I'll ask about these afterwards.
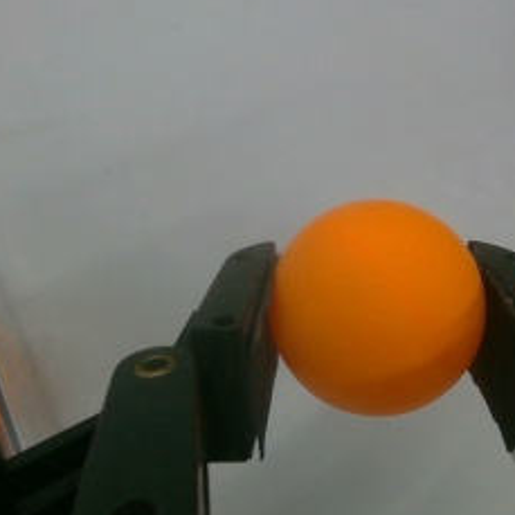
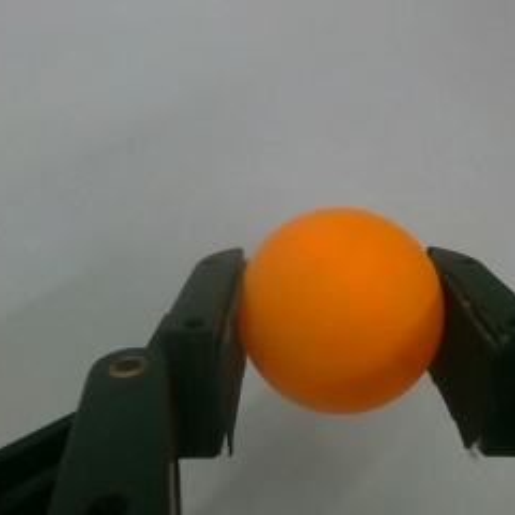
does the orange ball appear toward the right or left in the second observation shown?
right
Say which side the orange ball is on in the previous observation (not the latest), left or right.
right
